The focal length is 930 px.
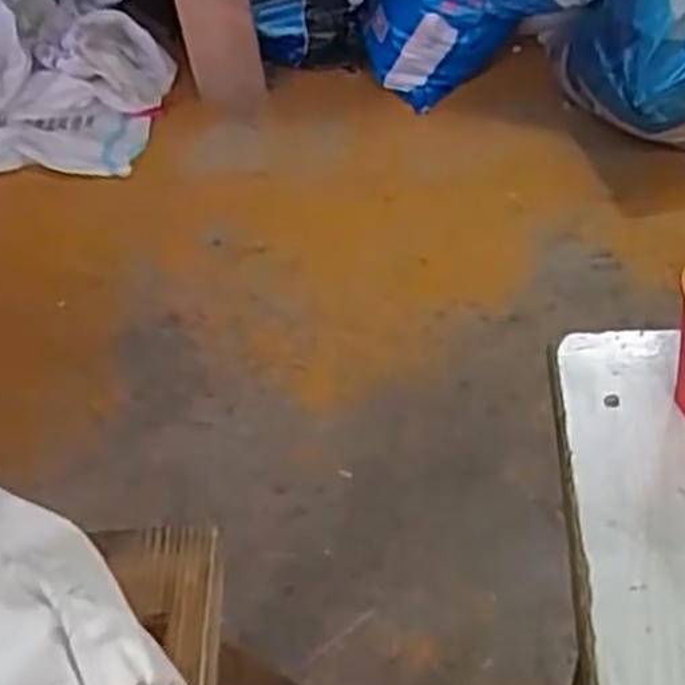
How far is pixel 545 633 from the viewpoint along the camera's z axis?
1.17m

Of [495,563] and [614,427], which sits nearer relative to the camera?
[614,427]

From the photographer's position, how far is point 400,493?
1395 mm

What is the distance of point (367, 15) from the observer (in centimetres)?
198.5

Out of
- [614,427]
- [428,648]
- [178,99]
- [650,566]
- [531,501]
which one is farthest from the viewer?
[178,99]

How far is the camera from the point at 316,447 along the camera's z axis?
1413 mm

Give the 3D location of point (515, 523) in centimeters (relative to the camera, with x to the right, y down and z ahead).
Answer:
(24.9, 26.0, 129.5)

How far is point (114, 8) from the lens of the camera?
214.8 centimetres

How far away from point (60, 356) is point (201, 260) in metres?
0.29

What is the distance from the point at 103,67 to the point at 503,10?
2.685 feet

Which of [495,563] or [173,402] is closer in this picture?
[495,563]

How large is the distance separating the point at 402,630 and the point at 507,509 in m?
0.24

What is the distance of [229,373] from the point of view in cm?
150.7

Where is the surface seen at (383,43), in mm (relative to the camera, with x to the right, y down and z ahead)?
(87, -598, 1879)

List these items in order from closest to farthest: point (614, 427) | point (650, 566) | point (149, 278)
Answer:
point (650, 566)
point (614, 427)
point (149, 278)

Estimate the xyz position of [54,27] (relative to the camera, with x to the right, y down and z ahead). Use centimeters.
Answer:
(-62.0, -68.7, 214.7)

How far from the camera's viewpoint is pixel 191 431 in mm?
1456

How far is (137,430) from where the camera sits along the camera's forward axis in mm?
1506

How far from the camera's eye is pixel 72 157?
193.5 centimetres

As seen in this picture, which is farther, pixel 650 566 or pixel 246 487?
pixel 246 487

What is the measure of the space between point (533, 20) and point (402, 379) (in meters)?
0.79

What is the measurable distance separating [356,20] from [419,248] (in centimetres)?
64.6

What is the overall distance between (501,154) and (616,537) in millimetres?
1383
